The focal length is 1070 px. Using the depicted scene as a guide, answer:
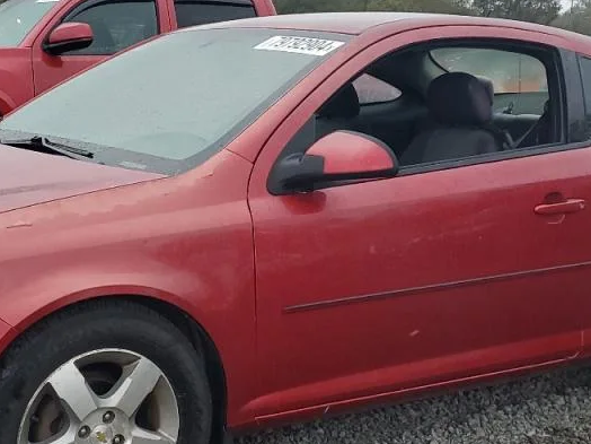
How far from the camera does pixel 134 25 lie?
7878 millimetres

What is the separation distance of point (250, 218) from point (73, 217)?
1.77ft

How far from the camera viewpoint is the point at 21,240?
2785mm

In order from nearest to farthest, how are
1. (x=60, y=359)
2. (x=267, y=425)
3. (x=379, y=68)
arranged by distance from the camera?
(x=60, y=359) < (x=267, y=425) < (x=379, y=68)

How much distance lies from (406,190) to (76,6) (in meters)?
4.86

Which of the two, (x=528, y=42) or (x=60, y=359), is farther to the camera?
(x=528, y=42)

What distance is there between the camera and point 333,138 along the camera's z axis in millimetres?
3284

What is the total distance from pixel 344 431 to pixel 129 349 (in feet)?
4.49

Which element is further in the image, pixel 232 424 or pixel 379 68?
pixel 379 68

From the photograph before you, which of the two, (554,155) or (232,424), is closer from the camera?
(232,424)

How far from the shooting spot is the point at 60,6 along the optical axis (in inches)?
303

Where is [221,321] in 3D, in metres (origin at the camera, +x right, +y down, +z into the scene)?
(-0.22, 0.29, 3.08)

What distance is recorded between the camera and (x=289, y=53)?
372 centimetres

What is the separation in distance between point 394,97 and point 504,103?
1.46ft

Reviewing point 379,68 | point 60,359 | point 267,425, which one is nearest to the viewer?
point 60,359

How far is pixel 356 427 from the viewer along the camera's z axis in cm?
405

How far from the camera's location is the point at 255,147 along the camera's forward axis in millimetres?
3272

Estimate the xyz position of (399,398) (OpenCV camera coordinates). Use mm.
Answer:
(348, 591, 3590)

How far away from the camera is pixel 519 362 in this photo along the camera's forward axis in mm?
3863

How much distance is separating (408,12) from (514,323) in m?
1.26

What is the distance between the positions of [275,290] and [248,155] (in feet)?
1.37

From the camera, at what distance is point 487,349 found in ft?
12.4

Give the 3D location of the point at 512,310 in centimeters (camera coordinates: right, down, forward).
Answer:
(75, 31, 379)
